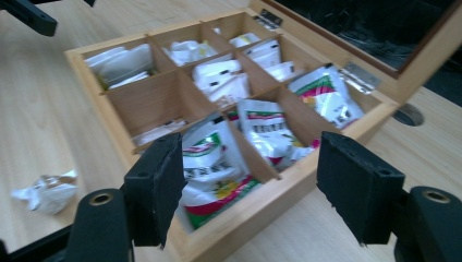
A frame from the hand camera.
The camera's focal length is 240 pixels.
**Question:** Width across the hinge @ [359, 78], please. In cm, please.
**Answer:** 1.9 cm

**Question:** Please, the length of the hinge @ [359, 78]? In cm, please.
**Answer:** 3.8 cm

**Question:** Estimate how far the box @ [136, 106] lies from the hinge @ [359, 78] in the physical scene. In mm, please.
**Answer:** 222 mm

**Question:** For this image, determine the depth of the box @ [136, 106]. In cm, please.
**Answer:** 22.3 cm

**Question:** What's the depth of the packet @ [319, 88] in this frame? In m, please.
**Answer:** 0.240 m

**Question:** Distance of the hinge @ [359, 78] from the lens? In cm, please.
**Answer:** 23.9 cm

